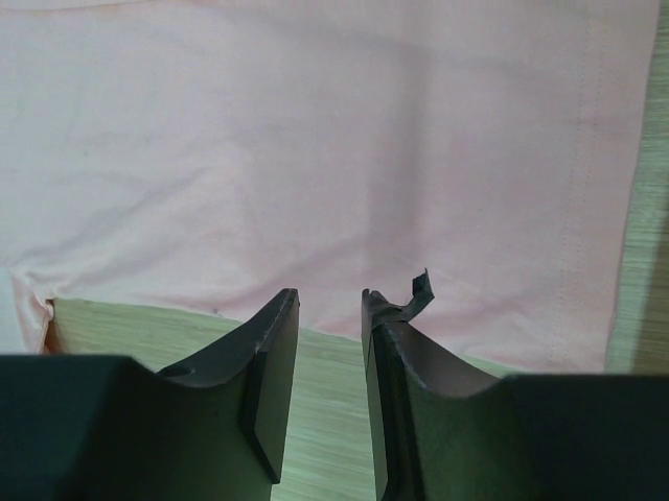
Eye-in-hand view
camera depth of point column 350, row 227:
23.7 cm
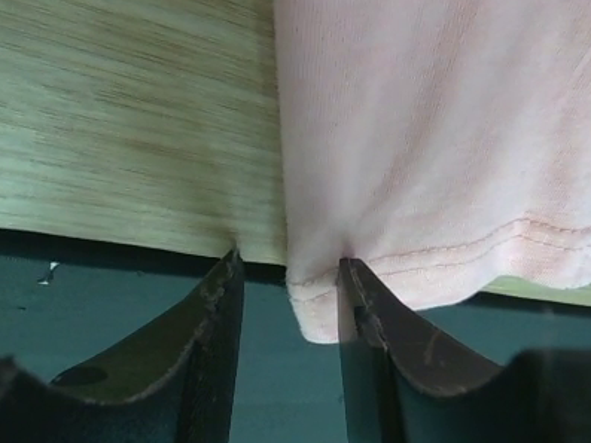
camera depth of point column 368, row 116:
11.7 cm
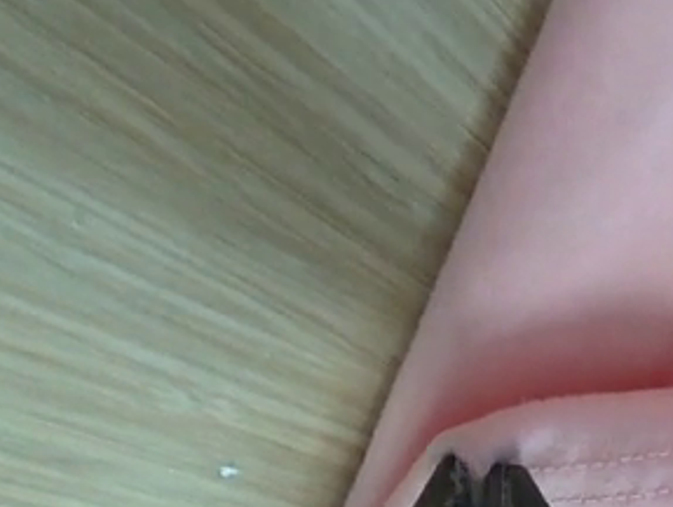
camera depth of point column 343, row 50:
12.2 cm
